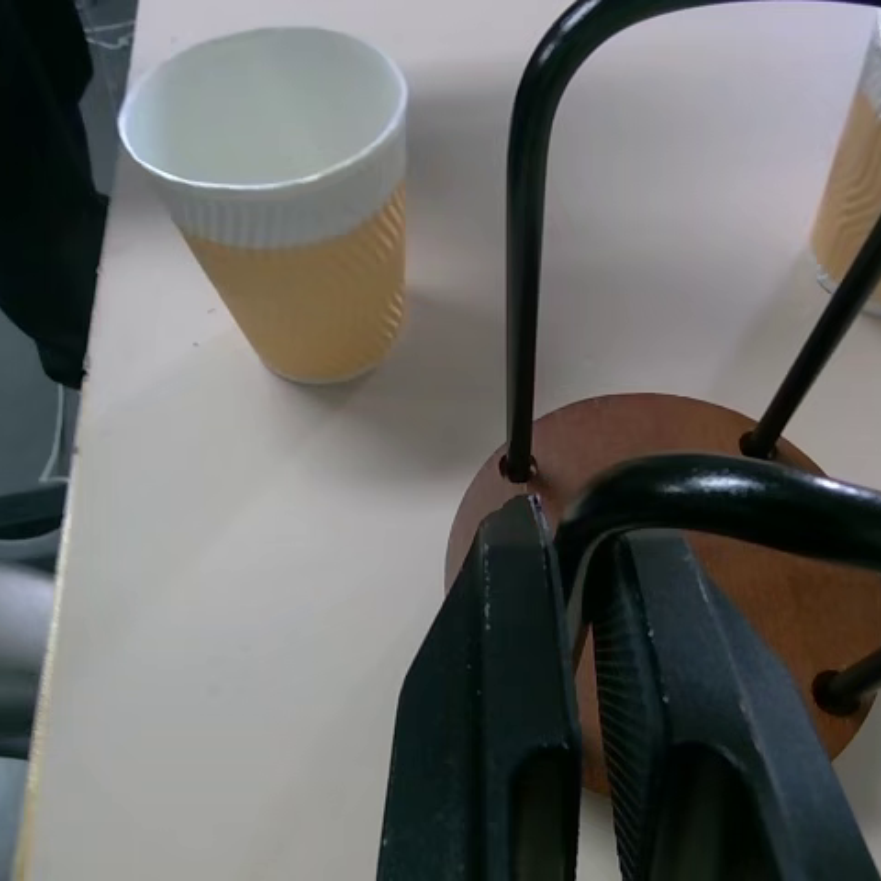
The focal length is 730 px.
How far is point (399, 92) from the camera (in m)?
0.20
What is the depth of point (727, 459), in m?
0.07
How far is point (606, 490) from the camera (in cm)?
7.3
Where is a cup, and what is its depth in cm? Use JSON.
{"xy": [267, 133], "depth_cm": 22.4}
